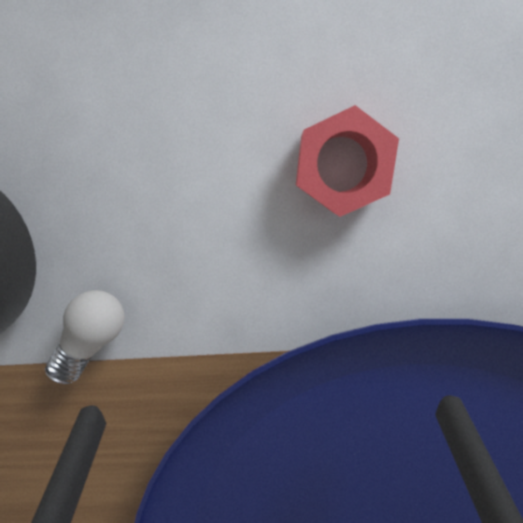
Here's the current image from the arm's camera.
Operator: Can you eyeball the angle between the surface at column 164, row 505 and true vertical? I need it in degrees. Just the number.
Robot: 62
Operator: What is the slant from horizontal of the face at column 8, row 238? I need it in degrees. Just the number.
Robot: 81
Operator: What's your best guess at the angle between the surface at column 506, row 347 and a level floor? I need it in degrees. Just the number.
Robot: 25
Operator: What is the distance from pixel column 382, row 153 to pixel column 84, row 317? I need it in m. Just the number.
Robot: 0.121
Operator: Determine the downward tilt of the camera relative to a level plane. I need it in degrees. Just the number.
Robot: 78
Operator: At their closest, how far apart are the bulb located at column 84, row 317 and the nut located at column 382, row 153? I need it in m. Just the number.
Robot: 0.083
